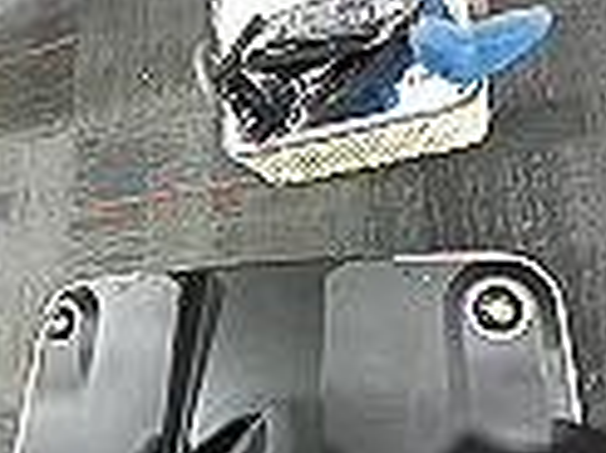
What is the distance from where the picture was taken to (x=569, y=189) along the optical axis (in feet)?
2.010

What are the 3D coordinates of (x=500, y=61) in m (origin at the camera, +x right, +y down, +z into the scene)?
(0.213, -0.178, 0.450)

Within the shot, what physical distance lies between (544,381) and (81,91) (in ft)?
3.692

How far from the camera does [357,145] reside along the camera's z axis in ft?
2.099

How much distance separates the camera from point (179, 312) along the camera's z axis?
0.532 metres

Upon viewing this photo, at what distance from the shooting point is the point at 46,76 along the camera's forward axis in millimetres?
1130

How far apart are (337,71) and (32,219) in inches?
34.37

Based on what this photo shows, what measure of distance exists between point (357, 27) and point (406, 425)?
0.462m

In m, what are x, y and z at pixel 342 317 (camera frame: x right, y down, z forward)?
(0.042, 0.095, 0.445)

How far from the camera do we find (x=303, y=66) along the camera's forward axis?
55.5 cm

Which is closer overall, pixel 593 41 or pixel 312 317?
pixel 312 317

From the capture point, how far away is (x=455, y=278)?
0.404 metres

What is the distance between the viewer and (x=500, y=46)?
0.435m

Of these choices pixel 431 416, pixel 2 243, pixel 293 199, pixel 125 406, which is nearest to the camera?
pixel 431 416

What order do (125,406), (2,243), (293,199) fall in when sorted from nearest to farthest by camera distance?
(125,406) < (293,199) < (2,243)

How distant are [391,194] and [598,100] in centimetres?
34.0

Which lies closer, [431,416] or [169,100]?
[431,416]

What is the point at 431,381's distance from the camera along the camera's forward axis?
1.284ft

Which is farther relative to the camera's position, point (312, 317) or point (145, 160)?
point (145, 160)

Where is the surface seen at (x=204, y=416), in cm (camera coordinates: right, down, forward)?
(-11.0, 21.3, 49.0)

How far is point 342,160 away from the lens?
693mm

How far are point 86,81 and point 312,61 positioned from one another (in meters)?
0.769

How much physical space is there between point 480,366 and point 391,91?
36.7 centimetres
